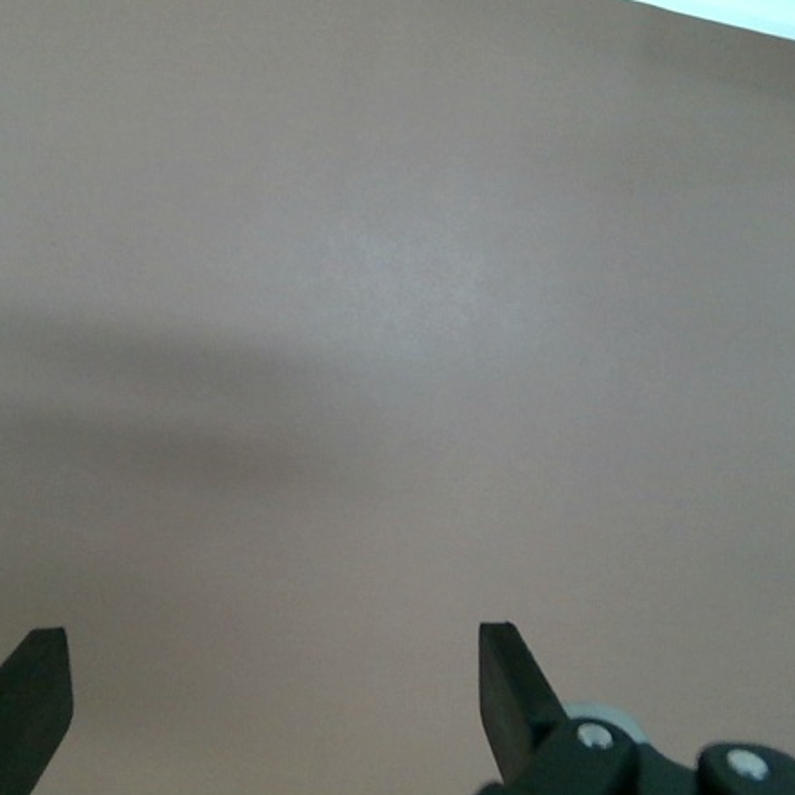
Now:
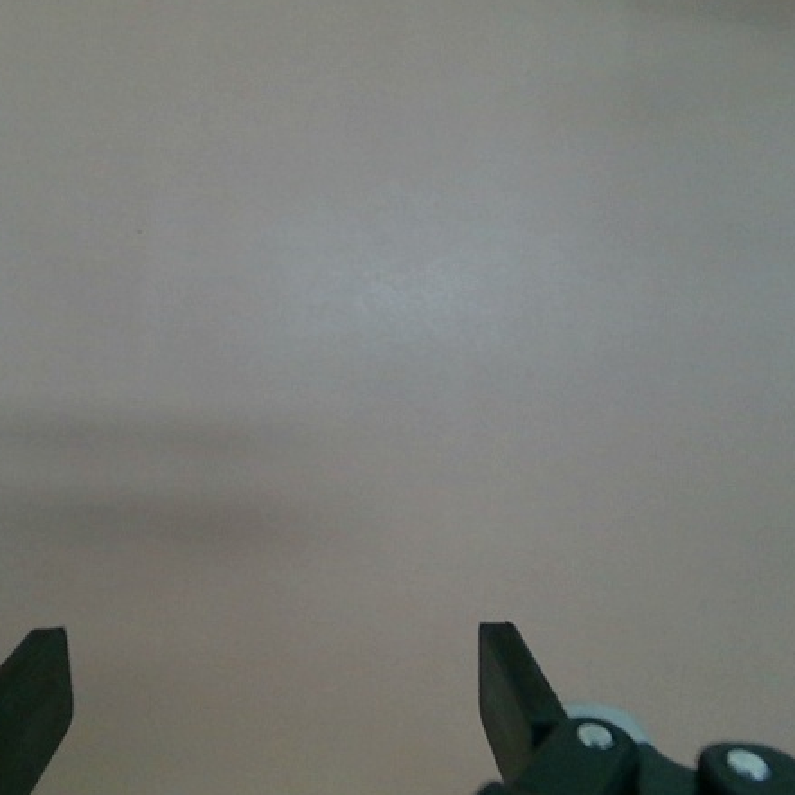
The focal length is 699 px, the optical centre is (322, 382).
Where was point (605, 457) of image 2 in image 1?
[542, 553]
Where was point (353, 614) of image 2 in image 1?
[246, 686]
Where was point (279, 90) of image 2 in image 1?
[232, 103]
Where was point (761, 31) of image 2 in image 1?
[782, 104]
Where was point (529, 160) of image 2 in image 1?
[503, 217]
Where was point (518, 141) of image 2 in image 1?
[493, 193]
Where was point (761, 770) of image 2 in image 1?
on the gripper
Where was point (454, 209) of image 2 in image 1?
[411, 261]
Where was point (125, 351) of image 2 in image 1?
[27, 373]
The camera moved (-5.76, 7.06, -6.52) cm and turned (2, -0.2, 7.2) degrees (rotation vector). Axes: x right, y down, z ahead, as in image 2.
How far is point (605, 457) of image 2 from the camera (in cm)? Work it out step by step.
In image 1: (542, 553)
Lens distortion: small
Without the rotation = (542, 553) rotated by (-2, 0.2, -7.2) degrees = (568, 550)
Disparity in y = 550 - 457 = 93 px
Pixels from centre = 550 - 382 = 168 px
Depth = (focal length * move down - pixels from centre * move ahead) / disparity = (699 * 7.06 - 168 * (-6.52)) / 93 = (4934.94 - (-1095.36)) / 93 = 6030.3 / 93 = 64.8 cm
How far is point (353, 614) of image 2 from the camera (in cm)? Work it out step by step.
In image 1: (246, 686)
Lens distortion: small
Without the rotation = (246, 686) rotated by (-2, 0.2, -7.2) degrees = (288, 722)
Disparity in y = 722 - 614 = 108 px
Pixels from centre = 722 - 382 = 340 px
Depth = (focal length * move down - pixels from centre * move ahead) / disparity = (699 * 7.06 - 340 * (-6.52)) / 108 = (4934.94 - (-2216.8)) / 108 = 7151.74 / 108 = 66.2 cm
